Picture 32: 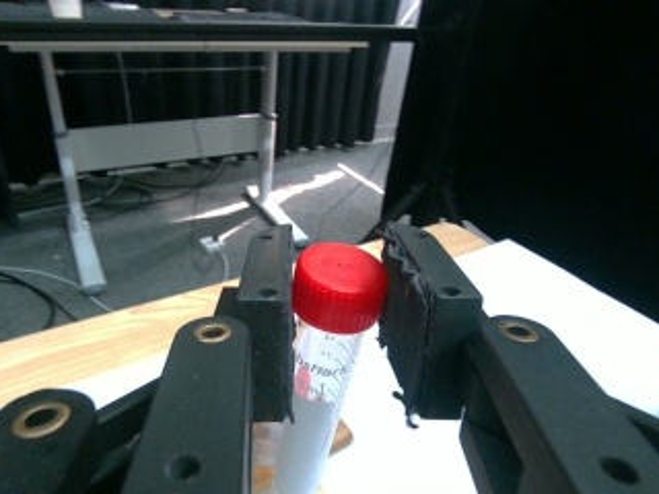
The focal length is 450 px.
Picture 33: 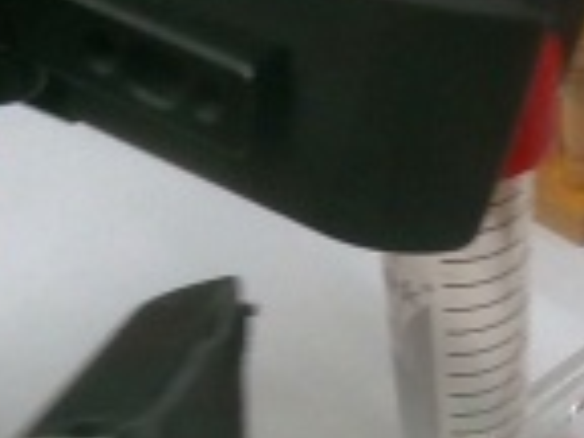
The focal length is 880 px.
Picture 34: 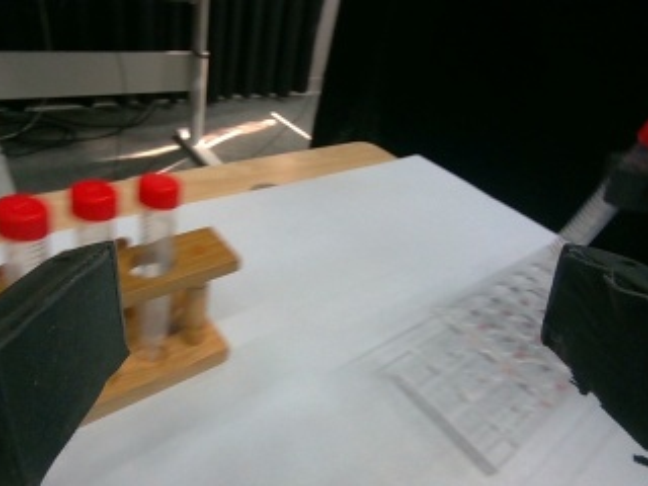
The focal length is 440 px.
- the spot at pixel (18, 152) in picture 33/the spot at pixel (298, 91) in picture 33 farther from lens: spot at pixel (18, 152) in picture 33
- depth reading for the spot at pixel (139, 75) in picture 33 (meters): 0.062
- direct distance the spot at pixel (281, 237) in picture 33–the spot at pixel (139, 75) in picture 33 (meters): 0.321
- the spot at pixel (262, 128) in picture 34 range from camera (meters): 2.125
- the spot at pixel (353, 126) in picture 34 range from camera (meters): 1.580
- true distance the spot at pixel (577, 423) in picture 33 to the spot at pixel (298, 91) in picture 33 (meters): 0.144
